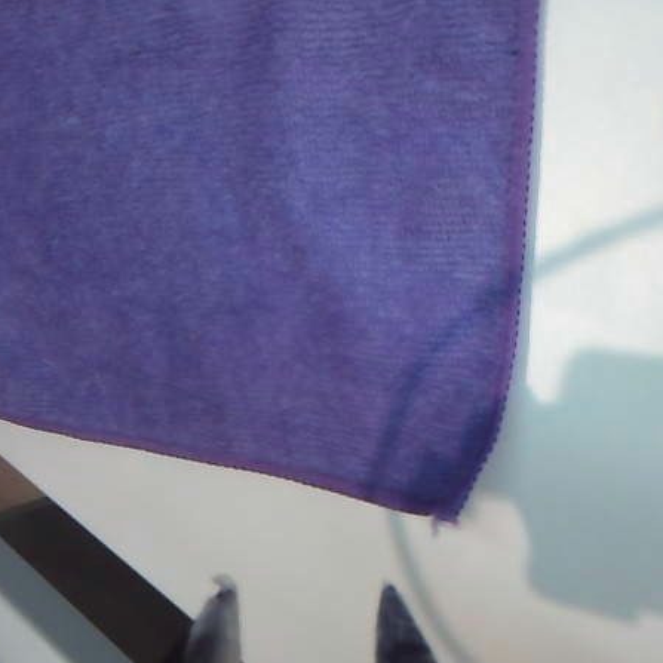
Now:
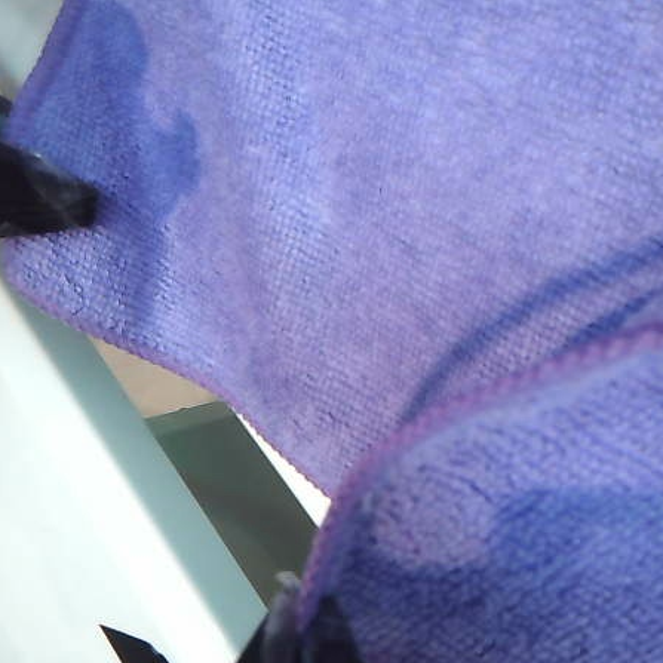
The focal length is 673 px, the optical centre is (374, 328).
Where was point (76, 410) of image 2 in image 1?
out of view
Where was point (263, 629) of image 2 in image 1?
on the gripper
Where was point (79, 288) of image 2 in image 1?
out of view
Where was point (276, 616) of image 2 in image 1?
on the gripper
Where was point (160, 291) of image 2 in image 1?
out of view
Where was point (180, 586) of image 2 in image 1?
out of view
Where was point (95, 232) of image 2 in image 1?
out of view
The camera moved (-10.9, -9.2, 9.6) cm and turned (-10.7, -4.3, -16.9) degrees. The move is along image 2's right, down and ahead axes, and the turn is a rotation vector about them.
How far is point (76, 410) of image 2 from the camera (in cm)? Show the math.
In image 1: out of view, so can't triangulate
Depth by eye ≈ 24.7 cm
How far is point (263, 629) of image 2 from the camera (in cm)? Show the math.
In image 1: it moves with the camera, so can't triangulate
Depth by eye ≈ 8.3 cm
